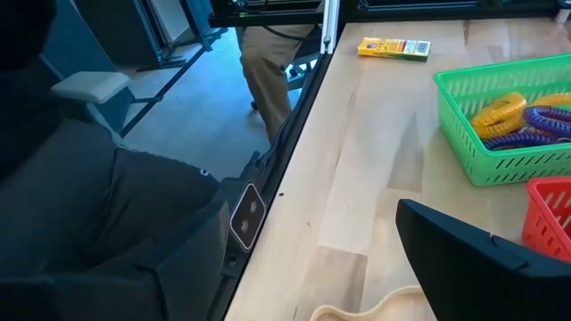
**Question:** Can you confirm whether the red basket seen at (546, 233) is to the right of the gripper? Reply YES or NO.
**Answer:** YES

**Question:** If someone dragged the red basket seen at (546, 233) to the green basket seen at (536, 77), would that drag bring the object closer to the camera or farther from it?
**Answer:** farther

**Question:** In terms of horizontal position, is the green basket seen at (536, 77) to the right of the gripper? Reply YES or NO.
**Answer:** YES

**Question:** Which is it in the photo: is the green basket seen at (536, 77) up or down from the red basket seen at (546, 233)?
**Answer:** up

